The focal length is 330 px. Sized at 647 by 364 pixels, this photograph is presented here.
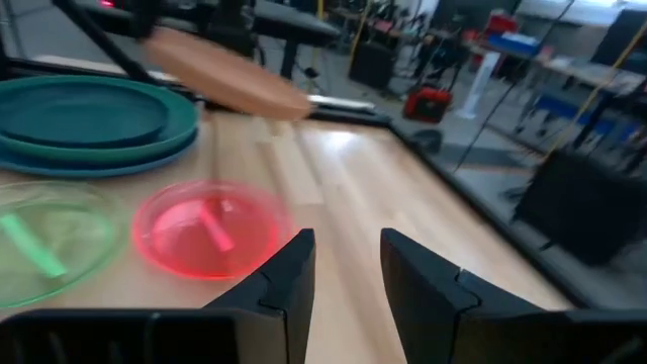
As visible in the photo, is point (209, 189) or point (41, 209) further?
point (209, 189)

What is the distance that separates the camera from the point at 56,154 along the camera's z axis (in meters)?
0.34

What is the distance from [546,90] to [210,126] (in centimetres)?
408.5

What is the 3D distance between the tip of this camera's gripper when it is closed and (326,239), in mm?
270

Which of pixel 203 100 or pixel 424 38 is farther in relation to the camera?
pixel 424 38

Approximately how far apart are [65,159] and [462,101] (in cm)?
453.3

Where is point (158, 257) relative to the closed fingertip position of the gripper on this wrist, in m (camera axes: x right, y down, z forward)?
(-0.155, 0.047, 0.181)

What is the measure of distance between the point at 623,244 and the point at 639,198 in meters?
0.26

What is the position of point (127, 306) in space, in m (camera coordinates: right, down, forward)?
(-0.148, 0.094, 0.250)

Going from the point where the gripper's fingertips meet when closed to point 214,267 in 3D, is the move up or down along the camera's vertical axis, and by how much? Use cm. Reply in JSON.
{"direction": "down", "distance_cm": 5.9}

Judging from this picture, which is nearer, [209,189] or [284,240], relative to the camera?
[284,240]

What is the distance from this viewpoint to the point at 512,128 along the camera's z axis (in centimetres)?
397.8

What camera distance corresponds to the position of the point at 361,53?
13.256 ft

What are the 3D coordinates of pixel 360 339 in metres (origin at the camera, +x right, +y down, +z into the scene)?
(0.033, 0.131, 0.275)

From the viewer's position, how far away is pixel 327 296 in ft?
1.00

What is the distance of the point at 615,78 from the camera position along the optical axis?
2.36m

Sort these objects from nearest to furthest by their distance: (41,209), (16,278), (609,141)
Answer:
(16,278)
(41,209)
(609,141)

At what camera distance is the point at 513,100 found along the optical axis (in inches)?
180.99

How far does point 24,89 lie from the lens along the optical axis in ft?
1.37

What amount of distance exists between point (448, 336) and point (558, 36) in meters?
5.55

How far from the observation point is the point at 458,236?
0.45 m

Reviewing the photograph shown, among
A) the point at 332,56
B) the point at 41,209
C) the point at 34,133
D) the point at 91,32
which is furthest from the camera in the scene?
the point at 332,56

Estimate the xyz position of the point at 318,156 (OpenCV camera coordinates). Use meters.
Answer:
(-0.003, -0.047, 0.555)

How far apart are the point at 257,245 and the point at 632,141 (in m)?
4.31

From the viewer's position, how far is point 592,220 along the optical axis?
1.86 meters

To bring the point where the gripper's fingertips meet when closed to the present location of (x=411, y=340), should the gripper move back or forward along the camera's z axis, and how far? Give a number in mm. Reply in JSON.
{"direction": "back", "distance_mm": 28}

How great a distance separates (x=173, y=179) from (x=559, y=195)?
2.29m
